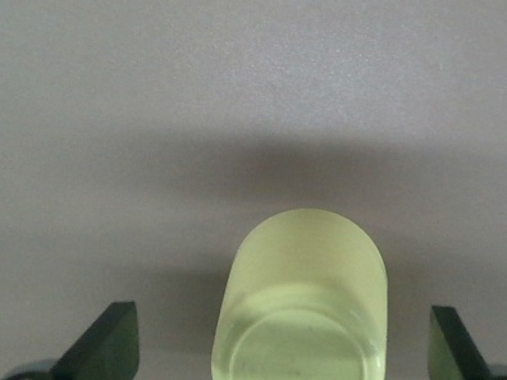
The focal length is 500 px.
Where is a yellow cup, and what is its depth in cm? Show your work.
Location: (298, 349)
Endpoints: (218, 325), (386, 325)
Size in pixels = 386 - 218 = 168 px
Real size: about 5.6 cm
Depth = focal length * real size / size in pixels = 500 * 5.6 / 168 = 16.7 cm
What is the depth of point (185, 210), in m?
0.238
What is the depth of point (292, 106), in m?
0.236
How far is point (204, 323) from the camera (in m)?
0.241
